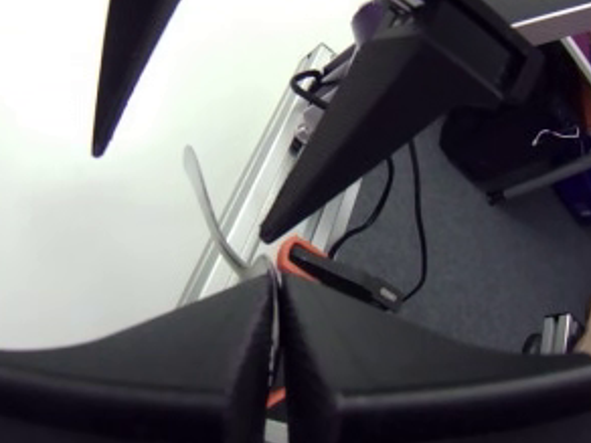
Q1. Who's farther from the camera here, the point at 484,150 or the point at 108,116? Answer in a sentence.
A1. Between the point at 108,116 and the point at 484,150, the one that lies farther from the camera is the point at 484,150.

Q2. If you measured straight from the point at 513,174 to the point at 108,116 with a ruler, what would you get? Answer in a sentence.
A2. The distance of the point at 513,174 from the point at 108,116 is about 2.00 m.

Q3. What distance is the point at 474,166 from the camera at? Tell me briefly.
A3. The camera depth at the point at 474,166 is 1.82 m.

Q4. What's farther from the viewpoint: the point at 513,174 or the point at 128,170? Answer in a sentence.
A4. Between the point at 128,170 and the point at 513,174, the one that lies farther from the camera is the point at 513,174.

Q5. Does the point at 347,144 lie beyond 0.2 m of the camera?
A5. No.

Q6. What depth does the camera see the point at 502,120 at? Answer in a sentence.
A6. The estimated depth of the point at 502,120 from the camera is 1.56 m.

